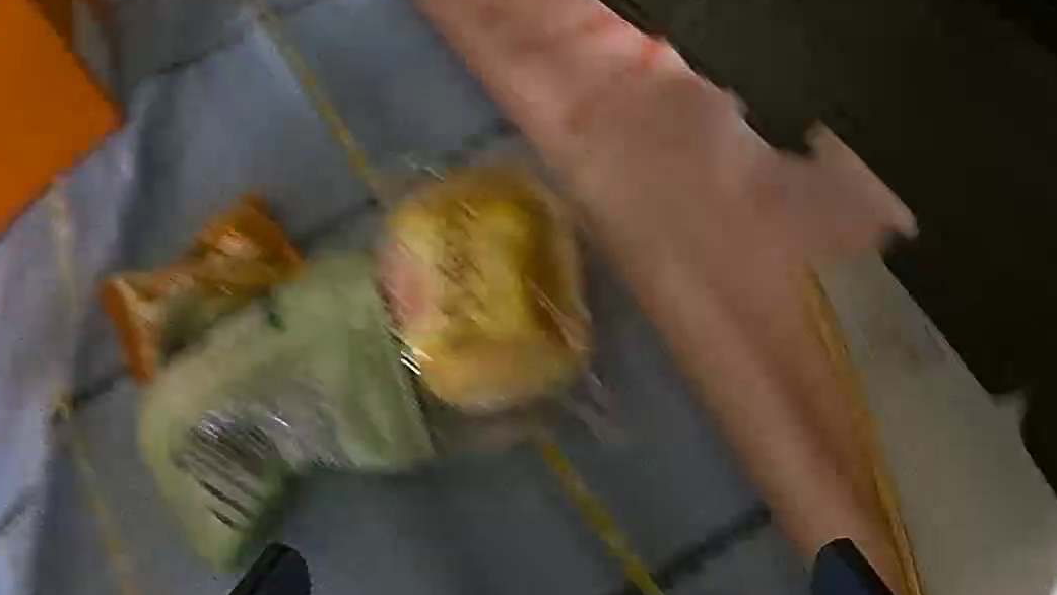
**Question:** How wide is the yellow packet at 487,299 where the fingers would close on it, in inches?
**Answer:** 2.6 in.

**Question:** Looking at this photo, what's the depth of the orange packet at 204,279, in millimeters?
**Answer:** 220 mm.

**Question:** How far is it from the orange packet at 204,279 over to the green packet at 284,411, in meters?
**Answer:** 0.074 m.

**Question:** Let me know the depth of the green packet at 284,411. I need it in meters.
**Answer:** 0.199 m.

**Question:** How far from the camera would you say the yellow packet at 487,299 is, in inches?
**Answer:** 7.7 in.

